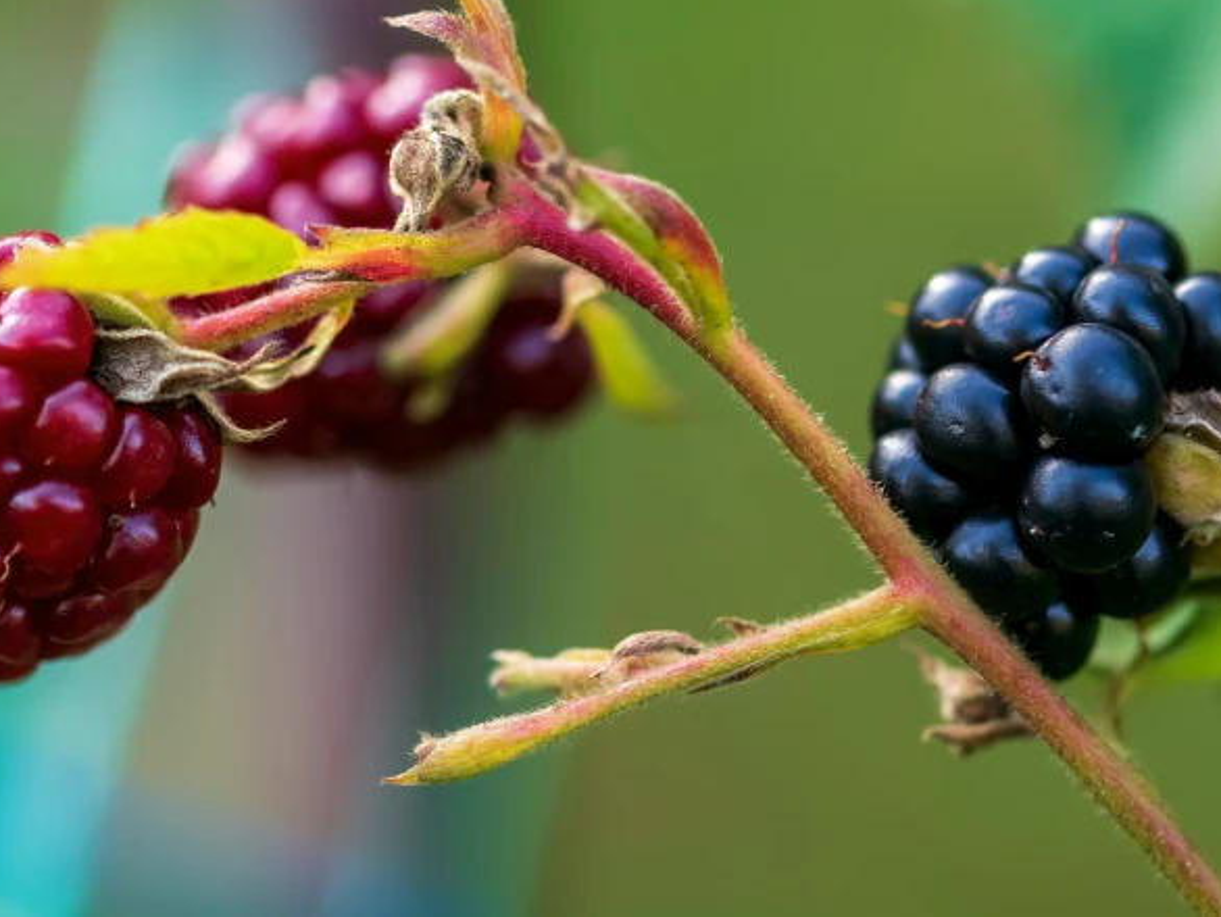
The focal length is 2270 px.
(1) The thin branch near (661, 682), length end to end? Roughly is fine.
Solution: 24 mm
